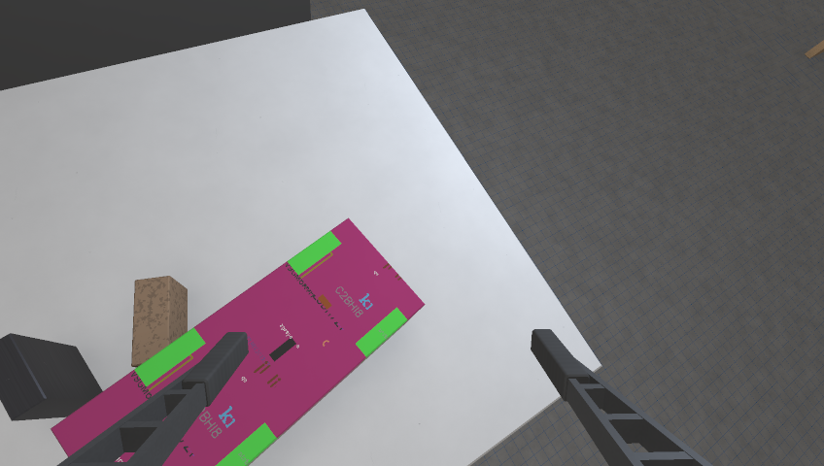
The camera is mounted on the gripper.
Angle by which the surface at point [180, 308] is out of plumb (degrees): 0
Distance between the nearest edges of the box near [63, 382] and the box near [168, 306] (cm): 3.6
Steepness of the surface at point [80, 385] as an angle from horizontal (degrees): 90
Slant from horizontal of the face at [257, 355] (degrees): 0
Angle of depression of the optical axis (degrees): 65
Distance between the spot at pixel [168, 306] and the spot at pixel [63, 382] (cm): 7.6
